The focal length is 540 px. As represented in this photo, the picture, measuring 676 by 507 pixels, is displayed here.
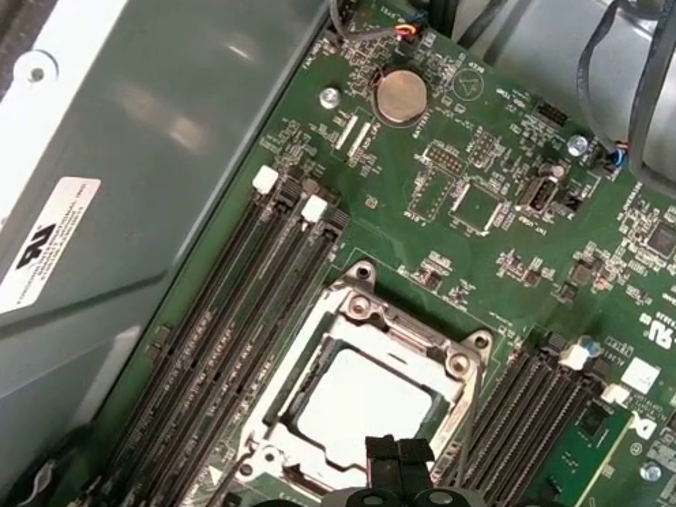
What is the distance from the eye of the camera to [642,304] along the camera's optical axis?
21.6 cm

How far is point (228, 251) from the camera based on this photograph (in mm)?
212

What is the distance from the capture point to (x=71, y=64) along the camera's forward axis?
0.215 ft

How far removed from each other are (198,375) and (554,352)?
139 millimetres

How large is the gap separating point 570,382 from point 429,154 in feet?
0.352

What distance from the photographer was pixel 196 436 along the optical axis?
8.71 inches

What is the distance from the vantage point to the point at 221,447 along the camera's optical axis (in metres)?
0.221

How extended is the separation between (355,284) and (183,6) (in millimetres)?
130

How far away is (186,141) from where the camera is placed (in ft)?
0.489

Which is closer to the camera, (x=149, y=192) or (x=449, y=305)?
(x=149, y=192)

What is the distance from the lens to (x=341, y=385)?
211 mm

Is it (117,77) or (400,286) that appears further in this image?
(400,286)

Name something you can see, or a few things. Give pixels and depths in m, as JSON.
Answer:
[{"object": "silver cpu cover", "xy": [386, 322], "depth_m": 0.212}]

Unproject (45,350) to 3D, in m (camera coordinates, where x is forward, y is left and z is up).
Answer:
(0.137, 0.073, -0.024)

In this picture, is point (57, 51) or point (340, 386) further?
point (340, 386)

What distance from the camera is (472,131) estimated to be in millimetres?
212

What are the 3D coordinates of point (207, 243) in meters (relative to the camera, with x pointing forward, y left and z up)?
(0.215, 0.051, 0.004)

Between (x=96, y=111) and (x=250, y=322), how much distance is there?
130mm
